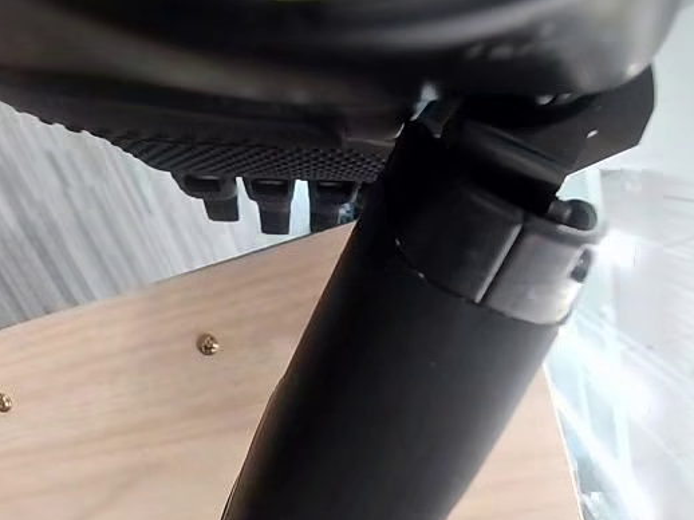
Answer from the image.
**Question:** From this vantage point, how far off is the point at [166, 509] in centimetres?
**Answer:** 16.8cm.

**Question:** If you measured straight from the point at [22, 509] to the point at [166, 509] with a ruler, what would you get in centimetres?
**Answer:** 7.6cm.

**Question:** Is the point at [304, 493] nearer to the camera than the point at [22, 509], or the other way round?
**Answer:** The point at [304, 493].

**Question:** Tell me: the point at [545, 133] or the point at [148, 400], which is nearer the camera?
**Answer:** The point at [545, 133].

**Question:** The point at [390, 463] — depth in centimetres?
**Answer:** 5.5cm.

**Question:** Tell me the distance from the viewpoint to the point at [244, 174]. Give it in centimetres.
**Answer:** 8.6cm.

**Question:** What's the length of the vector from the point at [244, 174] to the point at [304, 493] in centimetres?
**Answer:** 6.2cm.

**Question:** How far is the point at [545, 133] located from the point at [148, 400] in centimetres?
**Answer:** 17.6cm.

